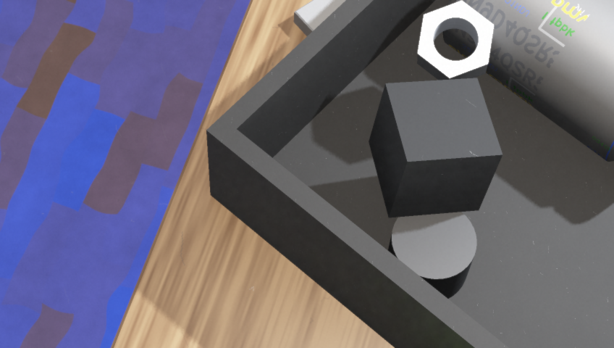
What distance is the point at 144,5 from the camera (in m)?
1.539

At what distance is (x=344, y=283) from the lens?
69.4 cm

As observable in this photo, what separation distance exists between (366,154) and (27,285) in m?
0.704

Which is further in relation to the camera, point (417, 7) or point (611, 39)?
point (417, 7)

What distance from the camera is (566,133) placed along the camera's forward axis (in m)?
0.771

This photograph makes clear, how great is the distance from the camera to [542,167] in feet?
2.492

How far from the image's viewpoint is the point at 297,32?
31.50 inches

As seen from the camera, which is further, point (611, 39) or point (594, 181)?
point (594, 181)

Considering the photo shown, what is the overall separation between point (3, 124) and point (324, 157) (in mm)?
784

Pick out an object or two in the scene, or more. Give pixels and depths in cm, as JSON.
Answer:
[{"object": "nut", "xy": [462, 22], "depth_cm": 72.1}, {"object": "cylinder", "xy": [436, 248], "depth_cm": 69.5}]

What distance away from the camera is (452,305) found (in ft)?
2.098

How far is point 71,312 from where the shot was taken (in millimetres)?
1357

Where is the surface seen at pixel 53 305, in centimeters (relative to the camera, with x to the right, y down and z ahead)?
(-26.4, 13.7, 136.0)

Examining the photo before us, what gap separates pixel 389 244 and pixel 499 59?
123mm

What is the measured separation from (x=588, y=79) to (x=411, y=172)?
12.0 centimetres

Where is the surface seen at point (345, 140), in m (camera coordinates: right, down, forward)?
(0.023, -0.020, 0.763)

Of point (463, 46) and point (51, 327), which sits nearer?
point (463, 46)

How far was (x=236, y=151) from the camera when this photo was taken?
67.5 cm
